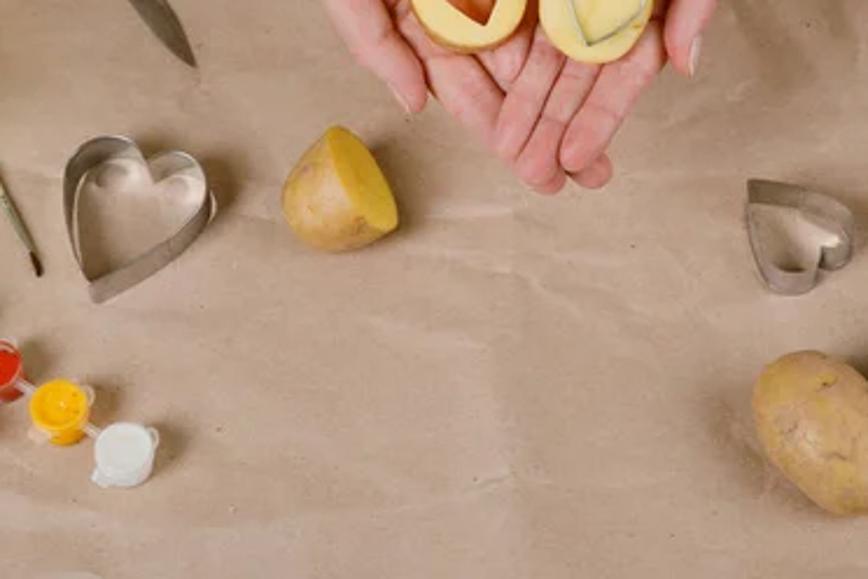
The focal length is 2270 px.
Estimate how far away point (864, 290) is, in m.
1.136
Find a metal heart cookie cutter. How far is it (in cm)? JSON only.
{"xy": [157, 176], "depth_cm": 116.6}
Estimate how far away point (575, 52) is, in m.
1.095
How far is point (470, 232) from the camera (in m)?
1.156
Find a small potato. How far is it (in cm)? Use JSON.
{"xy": [827, 433], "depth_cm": 105.0}
